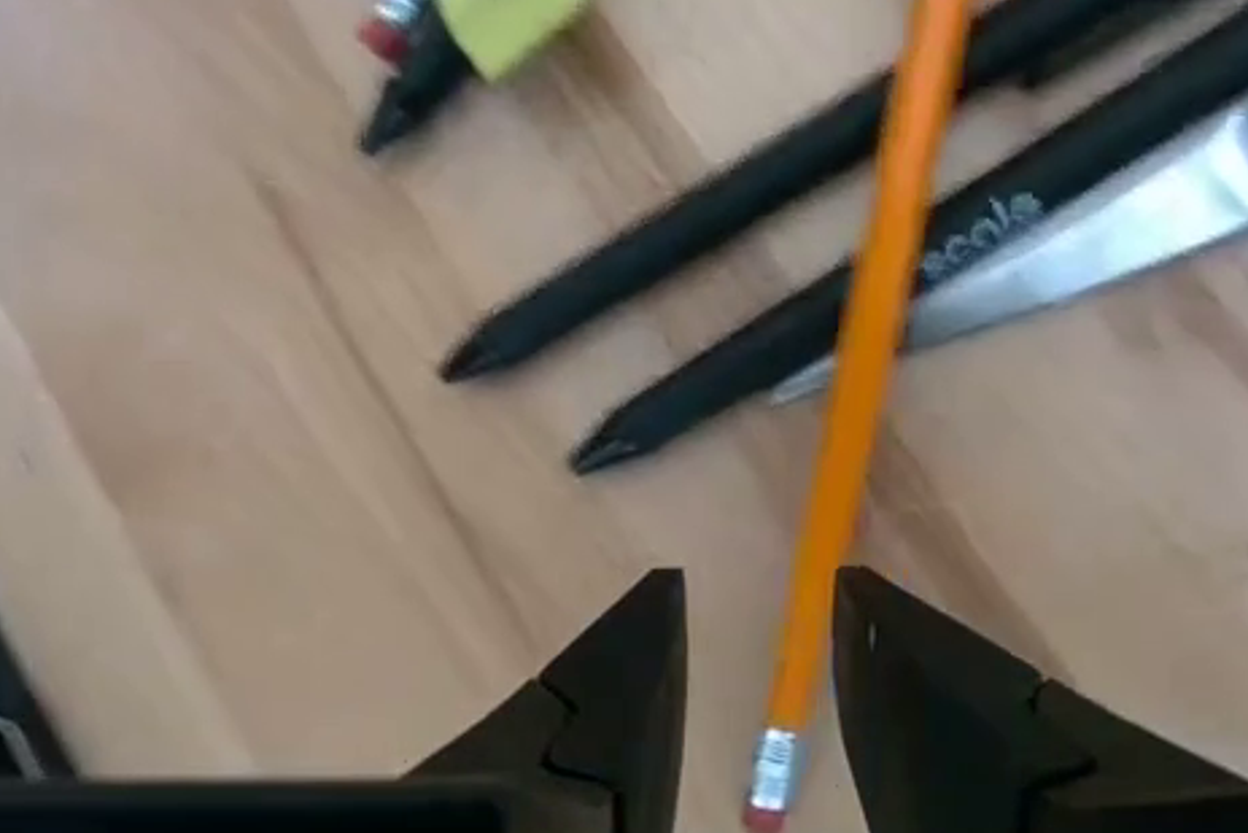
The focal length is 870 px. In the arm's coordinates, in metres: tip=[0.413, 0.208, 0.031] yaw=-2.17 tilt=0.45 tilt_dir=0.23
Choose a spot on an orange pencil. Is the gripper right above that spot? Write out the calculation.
Orange pencil: pixel (866, 343)
Going straight down, the gripper lands at: (798, 559)
Offset right in the image ≈ 0.012 m
Offset up in the image ≈ 0.032 m
Image right, in the arm's axes = (cos(yaw), sin(yaw)) = (cos(-2.17), sin(-2.17)) = (-0.564, -0.826)
Image up, in the arm's axes = (-sin(yaw), cos(yaw)) = (0.826, -0.564)
Move = offset right × image right + offset up × image up = 0.012 × (-0.564, -0.826) + 0.032 × (0.826, -0.564) = (0.020, -0.028) m
Target = tip + move = (0.413, 0.208) + (0.020, -0.028) = (0.433, 0.180) m
Length of the move = √(0.020² + (-0.028)²) = 0.034 m
Lined up (within 0.02 m)? 0.034 ≥ 0.02, so no
